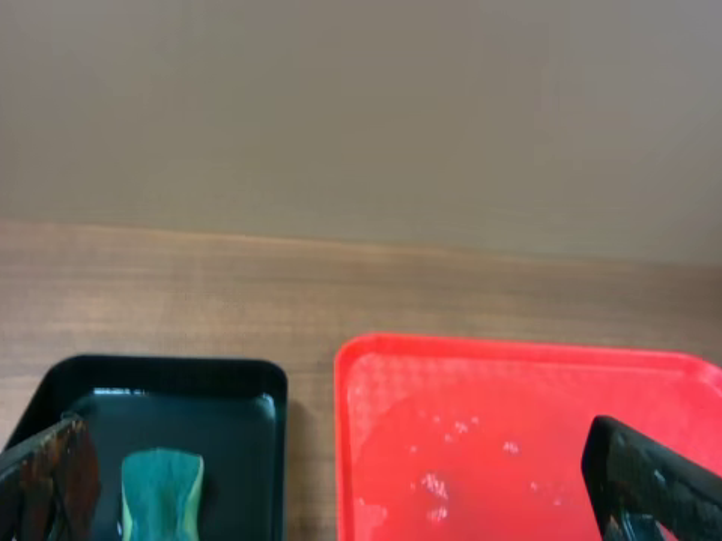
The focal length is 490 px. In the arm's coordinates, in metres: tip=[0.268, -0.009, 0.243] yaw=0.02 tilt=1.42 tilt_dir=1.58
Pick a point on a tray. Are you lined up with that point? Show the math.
Tray: pixel (163, 373)
Where the gripper would land if it went straight down: below the picture
Gap right in the picture ≈ -0.123 m
Gap up in the picture ≈ 0.219 m
Picture right, in the arm's axes = (cos(yaw), sin(yaw)) = (cos(0.02), sin(0.02)) = (1.000, 0.020)
Picture up, in the arm's axes = (-sin(yaw), cos(yaw)) = (-0.020, 1.000)
Move = gap right × picture right + gap up × picture up = -0.123 × (1.000, 0.020) + 0.219 × (-0.020, 1.000) = (-0.127, 0.217) m
Goal = tip + move = (0.268, -0.009) + (-0.127, 0.217) = (0.141, 0.208) m
Distance to move = √((-0.127)² + 0.217²) = 0.251 m
Lined up (within 0.02 m)? 0.251 ≥ 0.02, so no
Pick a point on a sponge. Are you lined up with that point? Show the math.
Sponge: pixel (163, 493)
Where the gripper would land if it went straight down: below the picture
Gap right in the picture ≈ -0.092 m
Gap up in the picture ≈ 0.116 m
Picture right, in the arm's axes = (cos(yaw), sin(yaw)) = (cos(0.02), sin(0.02)) = (1.000, 0.020)
Picture up, in the arm's axes = (-sin(yaw), cos(yaw)) = (-0.020, 1.000)
Move = gap right × picture right + gap up × picture up = -0.092 × (1.000, 0.020) + 0.116 × (-0.020, 1.000) = (-0.094, 0.114) m
Goal = tip + move = (0.268, -0.009) + (-0.094, 0.114) = (0.174, 0.105) m
Distance to move = √((-0.094)² + 0.114²) = 0.148 m
Lined up (within 0.02 m)? 0.148 ≥ 0.02, so no
